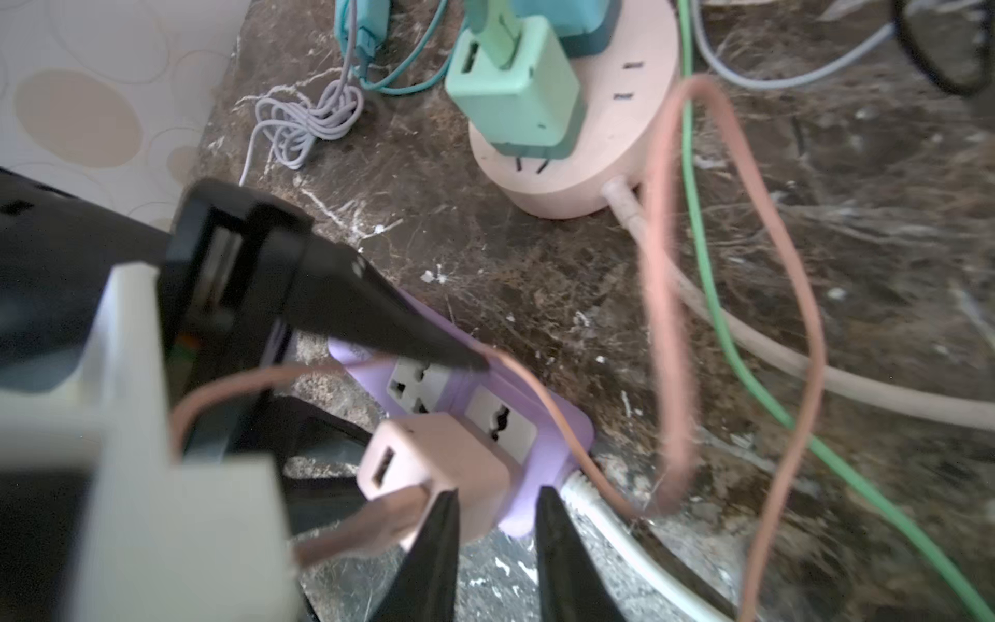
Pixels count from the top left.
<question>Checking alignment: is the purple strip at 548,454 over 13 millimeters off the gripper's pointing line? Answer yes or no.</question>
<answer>yes</answer>
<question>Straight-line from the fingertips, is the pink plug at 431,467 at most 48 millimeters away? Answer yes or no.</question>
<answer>yes</answer>
